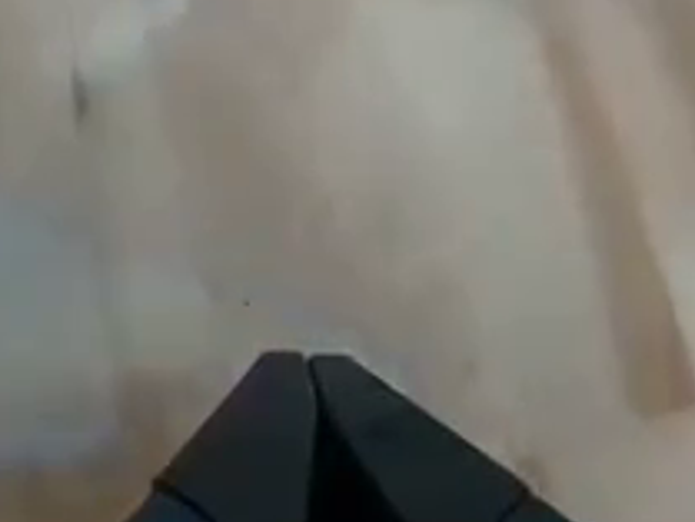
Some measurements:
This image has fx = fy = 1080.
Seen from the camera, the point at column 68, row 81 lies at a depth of 6.9in.
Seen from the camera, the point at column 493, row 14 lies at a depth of 8.3in.
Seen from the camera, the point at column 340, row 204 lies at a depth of 7.4in.
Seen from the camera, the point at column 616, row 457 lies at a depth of 7.8in.
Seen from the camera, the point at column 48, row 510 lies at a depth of 6.3in.
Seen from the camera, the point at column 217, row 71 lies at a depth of 7.3in.
